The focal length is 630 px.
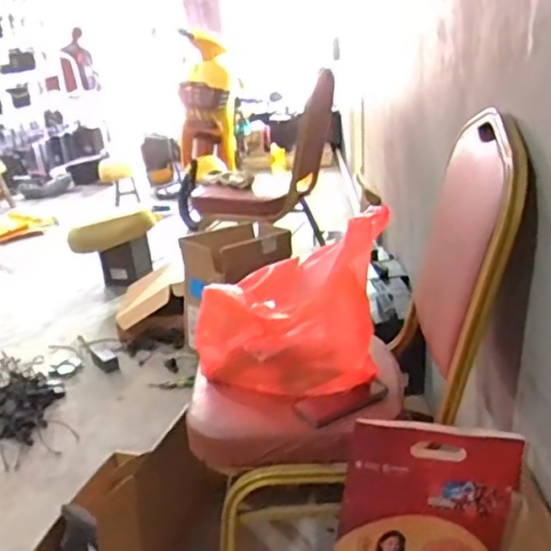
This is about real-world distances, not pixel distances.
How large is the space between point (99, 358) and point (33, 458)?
1.894 ft

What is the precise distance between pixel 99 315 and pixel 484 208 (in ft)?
6.793

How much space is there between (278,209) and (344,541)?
1.892 meters

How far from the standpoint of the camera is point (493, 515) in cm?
102.9

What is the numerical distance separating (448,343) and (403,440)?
0.624ft

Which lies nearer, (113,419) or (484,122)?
(484,122)

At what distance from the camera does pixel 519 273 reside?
40.44 inches

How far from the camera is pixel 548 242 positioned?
0.903 meters

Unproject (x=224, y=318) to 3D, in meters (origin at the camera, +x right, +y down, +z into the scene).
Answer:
(-0.094, 0.080, 1.170)

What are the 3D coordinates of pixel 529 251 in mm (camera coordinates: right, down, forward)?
(399, -37, 981)

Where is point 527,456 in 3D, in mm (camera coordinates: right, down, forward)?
(405, 291, 986)

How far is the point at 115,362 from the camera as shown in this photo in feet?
7.540

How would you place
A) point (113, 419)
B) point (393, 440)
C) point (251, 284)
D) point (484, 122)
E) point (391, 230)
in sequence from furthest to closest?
point (391, 230) > point (113, 419) > point (251, 284) > point (484, 122) > point (393, 440)

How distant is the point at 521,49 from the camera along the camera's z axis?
991mm

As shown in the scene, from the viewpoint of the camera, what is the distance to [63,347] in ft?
7.963

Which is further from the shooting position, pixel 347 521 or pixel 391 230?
pixel 391 230

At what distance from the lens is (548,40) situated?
2.829ft

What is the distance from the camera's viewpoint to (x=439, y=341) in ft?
3.679

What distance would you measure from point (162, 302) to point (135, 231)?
0.636m

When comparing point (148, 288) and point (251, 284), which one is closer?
point (251, 284)

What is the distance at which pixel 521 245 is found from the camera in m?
1.002

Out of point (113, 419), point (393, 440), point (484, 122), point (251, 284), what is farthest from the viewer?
point (113, 419)

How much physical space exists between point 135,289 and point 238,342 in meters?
1.842
